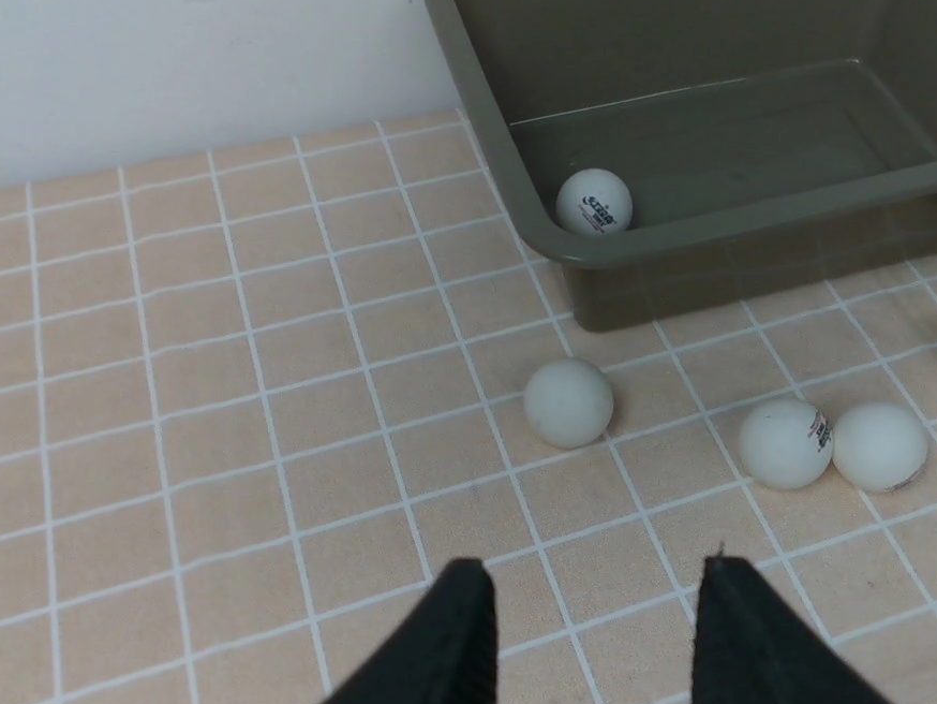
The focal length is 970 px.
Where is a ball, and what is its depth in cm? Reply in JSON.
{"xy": [786, 434], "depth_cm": 40.5}
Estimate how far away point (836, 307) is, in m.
0.50
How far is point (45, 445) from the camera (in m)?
0.43
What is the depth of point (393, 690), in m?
0.08
